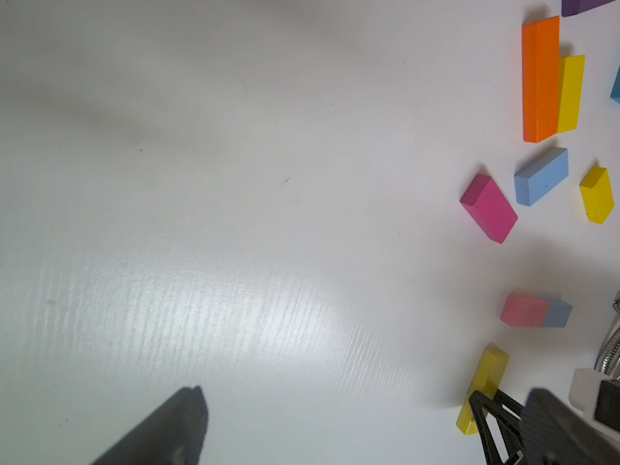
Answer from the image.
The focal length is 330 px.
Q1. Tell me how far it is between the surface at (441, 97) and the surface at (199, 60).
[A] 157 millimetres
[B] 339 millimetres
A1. [A]

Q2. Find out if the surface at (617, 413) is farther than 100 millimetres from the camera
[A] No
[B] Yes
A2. [B]

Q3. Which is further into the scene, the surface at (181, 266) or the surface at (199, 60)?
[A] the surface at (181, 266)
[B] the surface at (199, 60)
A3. [A]

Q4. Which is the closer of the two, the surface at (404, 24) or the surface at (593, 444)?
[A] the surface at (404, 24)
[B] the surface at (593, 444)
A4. [B]

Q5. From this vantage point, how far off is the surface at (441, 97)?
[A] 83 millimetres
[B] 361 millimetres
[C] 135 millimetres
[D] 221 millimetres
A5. [D]

